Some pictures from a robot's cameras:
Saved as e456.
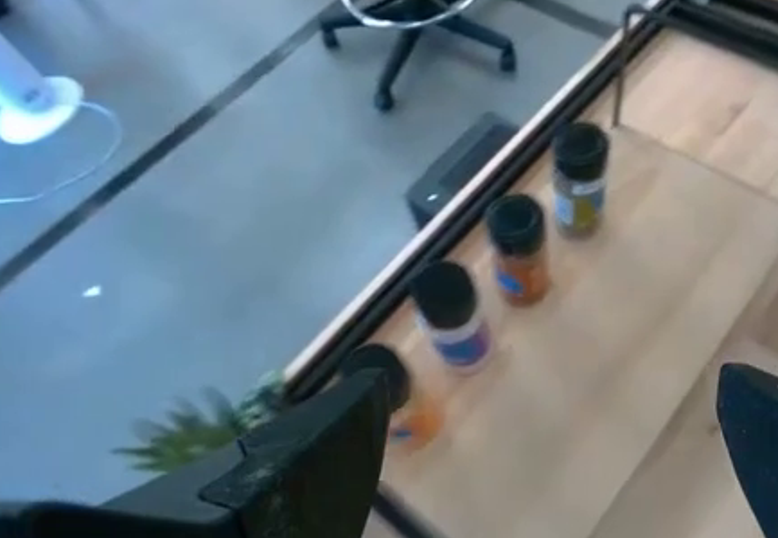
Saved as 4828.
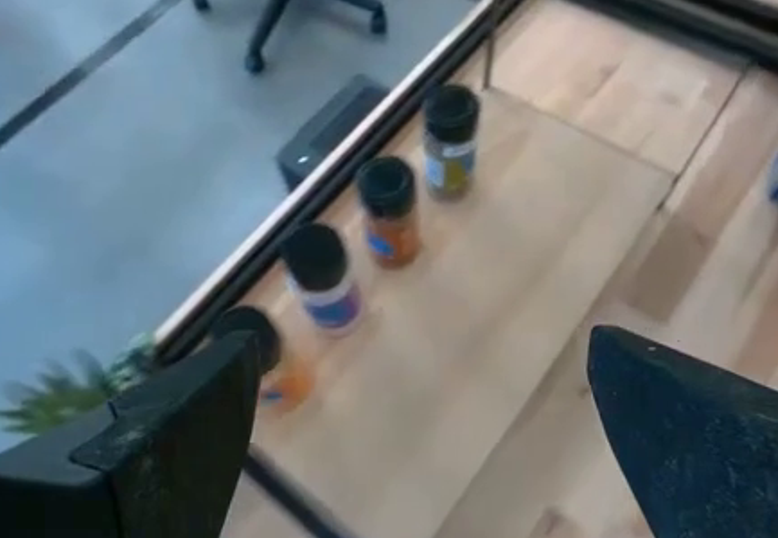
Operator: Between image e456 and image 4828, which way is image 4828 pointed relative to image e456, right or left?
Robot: right
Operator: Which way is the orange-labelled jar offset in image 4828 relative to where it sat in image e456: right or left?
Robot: left
